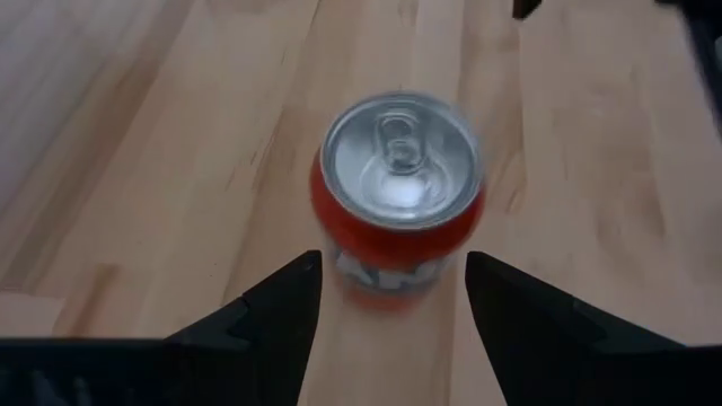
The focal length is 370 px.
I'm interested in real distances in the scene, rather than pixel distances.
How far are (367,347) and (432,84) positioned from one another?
210mm

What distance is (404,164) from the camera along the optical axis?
0.407 ft

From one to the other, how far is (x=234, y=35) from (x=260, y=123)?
0.10 m

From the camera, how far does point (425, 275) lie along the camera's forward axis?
14.1 centimetres

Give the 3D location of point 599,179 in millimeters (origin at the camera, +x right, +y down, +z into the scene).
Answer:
(171, -19, 263)

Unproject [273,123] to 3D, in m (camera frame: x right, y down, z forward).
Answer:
(-0.069, -0.064, 0.280)

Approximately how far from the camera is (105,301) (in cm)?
22.0

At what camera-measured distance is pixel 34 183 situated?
10.00 inches

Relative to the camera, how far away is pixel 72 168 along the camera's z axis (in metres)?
0.26

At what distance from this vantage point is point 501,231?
24.4 cm

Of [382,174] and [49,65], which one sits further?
[49,65]

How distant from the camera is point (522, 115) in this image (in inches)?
11.31

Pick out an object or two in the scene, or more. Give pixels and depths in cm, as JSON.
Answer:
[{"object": "red can", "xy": [402, 193], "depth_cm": 12.0}]

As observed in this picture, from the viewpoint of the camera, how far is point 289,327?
0.07m

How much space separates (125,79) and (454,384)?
0.33m

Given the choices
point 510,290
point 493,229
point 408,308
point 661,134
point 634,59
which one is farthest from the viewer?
point 634,59

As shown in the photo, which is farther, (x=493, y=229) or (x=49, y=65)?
(x=49, y=65)

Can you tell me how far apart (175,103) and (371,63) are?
0.16 m
